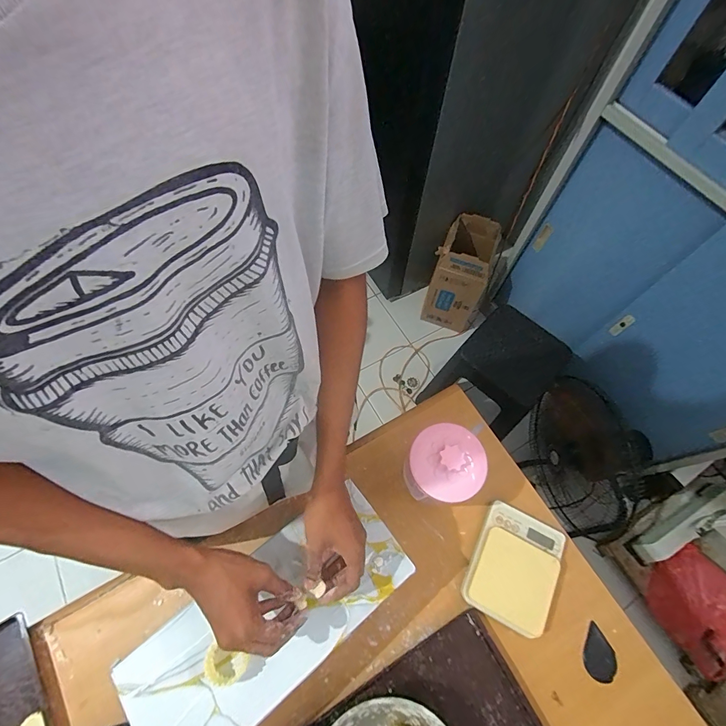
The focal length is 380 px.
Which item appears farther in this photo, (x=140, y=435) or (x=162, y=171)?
(x=140, y=435)

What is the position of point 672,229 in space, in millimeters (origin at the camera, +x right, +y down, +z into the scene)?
(777, -334, 949)

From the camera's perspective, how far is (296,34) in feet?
0.676

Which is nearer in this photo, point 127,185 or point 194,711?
point 127,185

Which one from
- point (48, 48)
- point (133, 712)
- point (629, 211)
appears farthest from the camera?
point (629, 211)

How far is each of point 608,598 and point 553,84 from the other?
1.447 metres

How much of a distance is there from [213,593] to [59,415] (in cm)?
28.1

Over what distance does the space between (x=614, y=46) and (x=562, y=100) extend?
176 millimetres

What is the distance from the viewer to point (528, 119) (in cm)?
132.1

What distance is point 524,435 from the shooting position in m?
1.371

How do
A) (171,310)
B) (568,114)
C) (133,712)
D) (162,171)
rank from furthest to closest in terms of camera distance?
(568,114), (133,712), (171,310), (162,171)

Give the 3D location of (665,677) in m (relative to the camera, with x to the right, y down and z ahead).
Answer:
(0.473, 0.493, 0.592)

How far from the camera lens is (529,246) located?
4.380 feet

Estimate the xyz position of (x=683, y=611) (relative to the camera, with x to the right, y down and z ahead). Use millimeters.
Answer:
(1023, 793, 1206)

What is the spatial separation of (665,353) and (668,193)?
0.458 metres

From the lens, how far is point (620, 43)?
106.8cm

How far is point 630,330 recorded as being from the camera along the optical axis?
1163 millimetres

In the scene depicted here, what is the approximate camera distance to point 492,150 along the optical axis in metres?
1.404

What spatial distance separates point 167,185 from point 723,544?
192.3 centimetres

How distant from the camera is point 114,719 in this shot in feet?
1.800

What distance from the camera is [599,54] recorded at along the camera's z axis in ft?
3.676

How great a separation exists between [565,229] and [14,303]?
1.375 metres

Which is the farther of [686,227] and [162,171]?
[686,227]
